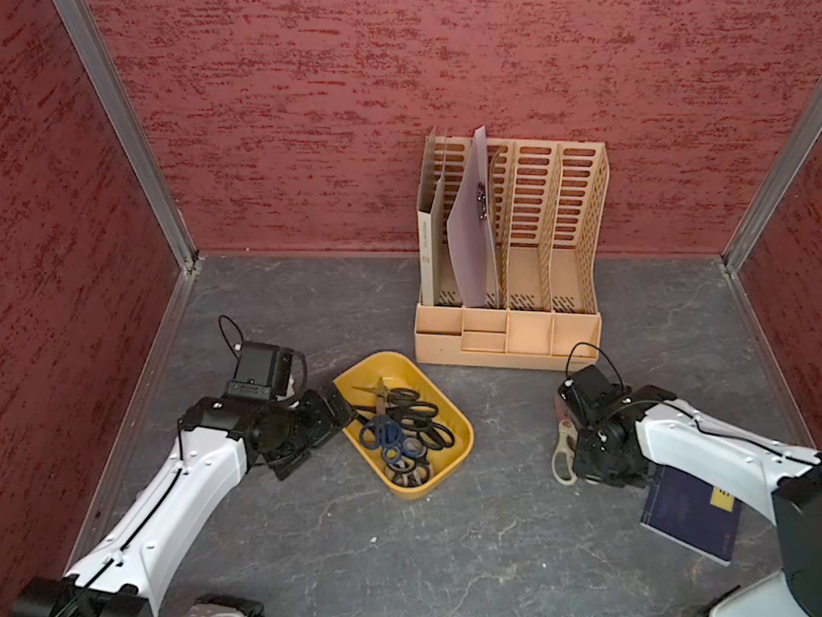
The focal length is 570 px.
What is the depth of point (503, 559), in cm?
84.4
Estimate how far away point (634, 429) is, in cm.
64.2
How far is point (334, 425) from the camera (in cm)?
75.6
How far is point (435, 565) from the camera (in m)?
0.838
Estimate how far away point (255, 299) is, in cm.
115.9
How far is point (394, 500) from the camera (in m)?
0.897
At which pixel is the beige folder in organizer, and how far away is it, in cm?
(428, 274), 96.2 cm
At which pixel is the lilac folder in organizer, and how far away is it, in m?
(476, 275), 1.099 m
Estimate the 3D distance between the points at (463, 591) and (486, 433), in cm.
25.3
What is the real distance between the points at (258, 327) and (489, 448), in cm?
50.3
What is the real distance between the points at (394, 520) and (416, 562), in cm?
7.2
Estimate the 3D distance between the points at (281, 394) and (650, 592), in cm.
59.4
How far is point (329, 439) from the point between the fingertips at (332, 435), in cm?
9.6
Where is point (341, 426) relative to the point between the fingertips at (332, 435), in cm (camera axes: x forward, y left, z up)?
-8.9, -2.8, 3.1
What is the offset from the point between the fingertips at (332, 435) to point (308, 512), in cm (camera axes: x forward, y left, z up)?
3.4, 4.3, -12.6
